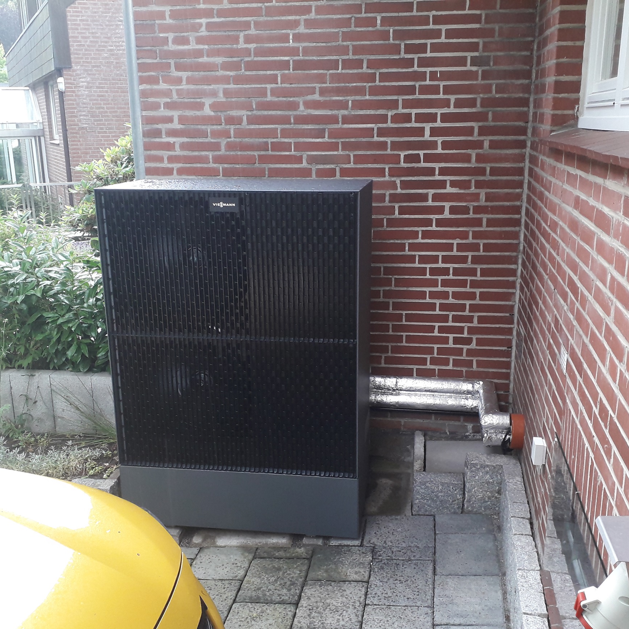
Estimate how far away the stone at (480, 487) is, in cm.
361.0
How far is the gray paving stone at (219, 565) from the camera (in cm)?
341.7
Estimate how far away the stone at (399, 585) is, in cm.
314.0
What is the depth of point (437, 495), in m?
3.516
